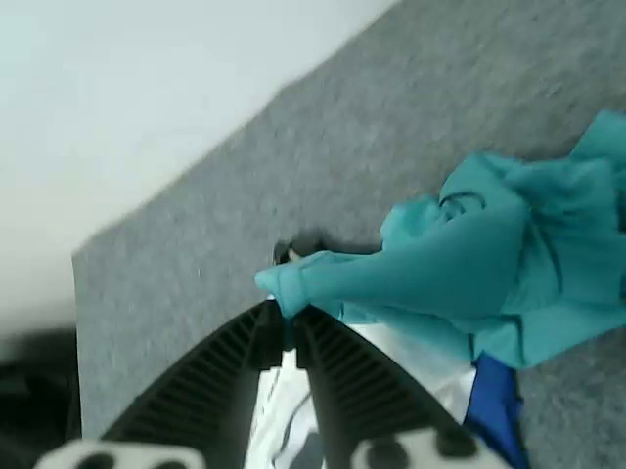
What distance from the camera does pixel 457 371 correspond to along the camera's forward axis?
0.246m

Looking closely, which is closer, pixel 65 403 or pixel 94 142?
pixel 94 142

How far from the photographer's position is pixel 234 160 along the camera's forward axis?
0.481 metres

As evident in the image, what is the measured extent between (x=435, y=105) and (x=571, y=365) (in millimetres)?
218

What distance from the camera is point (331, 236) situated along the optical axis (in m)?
0.383

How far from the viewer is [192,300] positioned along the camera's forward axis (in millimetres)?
453

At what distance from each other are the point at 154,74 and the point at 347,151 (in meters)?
0.198

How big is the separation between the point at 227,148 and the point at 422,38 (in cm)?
23.0

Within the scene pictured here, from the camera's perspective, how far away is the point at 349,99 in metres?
0.418

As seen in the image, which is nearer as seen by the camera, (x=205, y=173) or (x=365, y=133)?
(x=365, y=133)

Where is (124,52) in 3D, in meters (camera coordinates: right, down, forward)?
(-0.166, -0.163, 0.394)

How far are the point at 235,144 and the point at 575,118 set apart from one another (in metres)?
0.324

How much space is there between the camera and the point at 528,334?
239mm

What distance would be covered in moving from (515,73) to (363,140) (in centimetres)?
12.9

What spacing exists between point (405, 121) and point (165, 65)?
0.229 meters

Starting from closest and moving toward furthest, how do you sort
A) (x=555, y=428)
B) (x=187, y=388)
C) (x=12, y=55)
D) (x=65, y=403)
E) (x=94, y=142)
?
(x=187, y=388) → (x=555, y=428) → (x=12, y=55) → (x=94, y=142) → (x=65, y=403)

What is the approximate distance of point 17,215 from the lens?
1.714 ft

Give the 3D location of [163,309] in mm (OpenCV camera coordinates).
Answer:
(-158, 79, 473)

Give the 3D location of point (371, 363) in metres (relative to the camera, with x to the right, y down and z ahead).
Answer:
(0.014, 0.029, 0.101)

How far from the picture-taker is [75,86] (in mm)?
408

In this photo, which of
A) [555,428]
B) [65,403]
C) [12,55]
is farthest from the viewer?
[65,403]

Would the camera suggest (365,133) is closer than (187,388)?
No

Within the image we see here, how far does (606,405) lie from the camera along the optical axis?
0.252m
